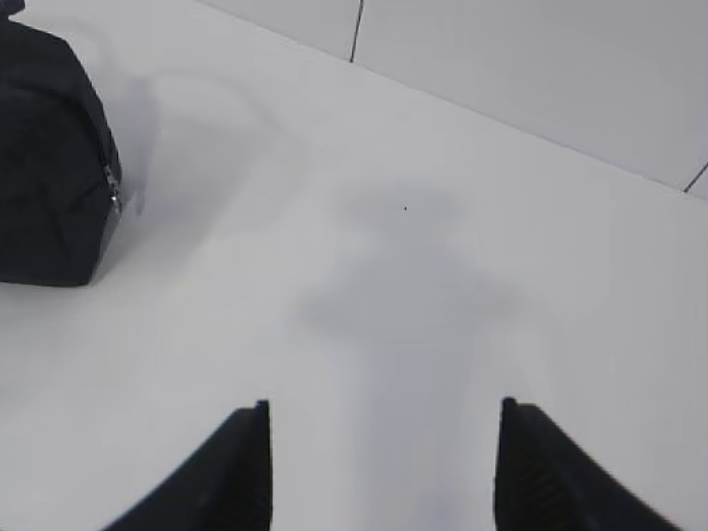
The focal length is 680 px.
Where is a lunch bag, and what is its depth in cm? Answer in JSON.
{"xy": [18, 154], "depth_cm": 47.0}
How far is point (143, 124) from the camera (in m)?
0.689
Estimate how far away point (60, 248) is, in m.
0.553
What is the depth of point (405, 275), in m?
0.650
